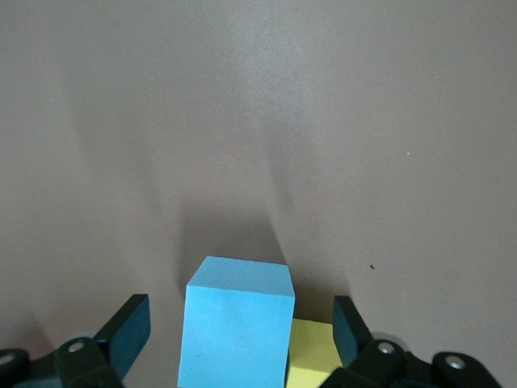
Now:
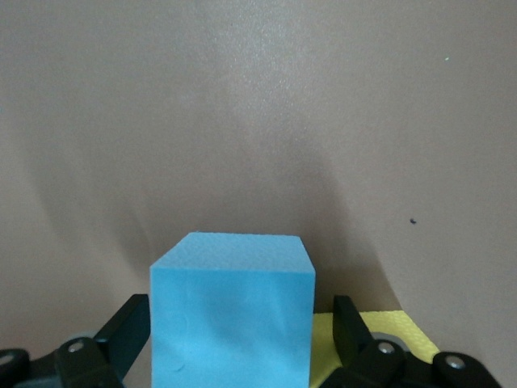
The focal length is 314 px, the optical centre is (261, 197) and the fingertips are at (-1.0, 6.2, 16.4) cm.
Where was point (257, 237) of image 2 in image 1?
[256, 264]
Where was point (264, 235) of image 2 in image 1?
[262, 263]
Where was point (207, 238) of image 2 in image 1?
[220, 263]
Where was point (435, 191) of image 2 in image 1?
[390, 247]
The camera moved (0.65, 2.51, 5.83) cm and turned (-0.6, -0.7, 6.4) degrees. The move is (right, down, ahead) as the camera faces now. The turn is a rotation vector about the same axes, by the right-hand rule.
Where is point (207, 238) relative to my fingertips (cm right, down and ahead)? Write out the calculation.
Same point in image 1: (220, 263)
Lens distortion: small
Without the rotation = (220, 263) rotated by (0.6, 0.7, -6.4) degrees = (231, 263)
Shift in y = 263 − 238 = 25 px
Pixels from centre = 263 − 197 = 66 px
Depth = (focal length × move down − pixels from centre × move ahead) ÷ shift = (314 × 2.51 − 66 × 5.83) ÷ 25 = (788.14 − 384.78) ÷ 25 = 403.36 ÷ 25 = 16.1 cm
Right of the camera = (x − centre x) × depth ÷ focal length = (207 − 261) × 16.1 ÷ 314 = -2.8 cm
Down from the camera = (y − centre y) × depth ÷ focal length = (238 − 197) × 16.1 ÷ 314 = 2.1 cm
From the fingertips = (right, down, depth) − fingertips = (-2.8, 2.1, 16.1) − (-1.0, 6.2, 16.4) = (-1.8, -4.1, -0.3) cm
Between the fingers? no
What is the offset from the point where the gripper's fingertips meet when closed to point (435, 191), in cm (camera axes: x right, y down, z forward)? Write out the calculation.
Same point in image 1: (390, 247)
Lens distortion: small
Without the rotation = (390, 247) rotated by (0.6, 0.7, -6.4) degrees = (399, 229)
Shift in y = 229 − 191 = 38 px
Pixels from centre = 229 − 197 = 32 px
Depth = (focal length × move down − pixels from centre × move ahead) ÷ shift = (314 × 2.51 − 32 × 5.83) ÷ 38 = (788.14 − 186.56) ÷ 38 = 601.58 ÷ 38 = 15.8 cm
Right of the camera = (x − centre x) × depth ÷ focal length = (435 − 261) × 15.8 ÷ 314 = 8.8 cm
Down from the camera = (y − centre y) × depth ÷ focal length = (191 − 197) × 15.8 ÷ 314 = -0.3 cm
From the fingertips = (right, down, depth) − fingertips = (8.8, -0.3, 15.8) − (-1.0, 6.2, 16.4) = (9.8, -6.5, -0.6) cm
Between the fingers? no
